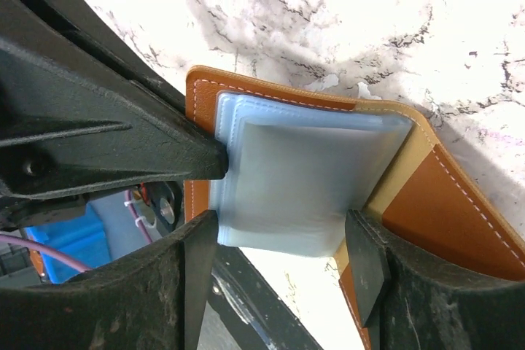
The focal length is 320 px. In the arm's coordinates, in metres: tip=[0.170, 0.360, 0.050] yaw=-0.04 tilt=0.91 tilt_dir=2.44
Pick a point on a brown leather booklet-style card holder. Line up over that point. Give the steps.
Brown leather booklet-style card holder: pixel (429, 204)
Where the gripper would land: (283, 216)
Error right in the picture: about 0.061 m
Error up in the picture: about 0.021 m
Picture right, in the arm's axes = (cos(yaw), sin(yaw)) = (cos(-0.04), sin(-0.04)) = (0.999, -0.040)
Picture up, in the arm's axes = (-sin(yaw), cos(yaw)) = (0.040, 0.999)
Move = error right * picture right + error up * picture up = 0.061 * (0.999, -0.040) + 0.021 * (0.040, 0.999) = (0.062, 0.019) m
New position = tip + move = (0.170, 0.360) + (0.062, 0.019) = (0.232, 0.379) m
Distance to move = sqrt(0.062^2 + 0.019^2) = 0.065 m
Lined up already (within 0.02 m)? 0.065 >= 0.02, so no
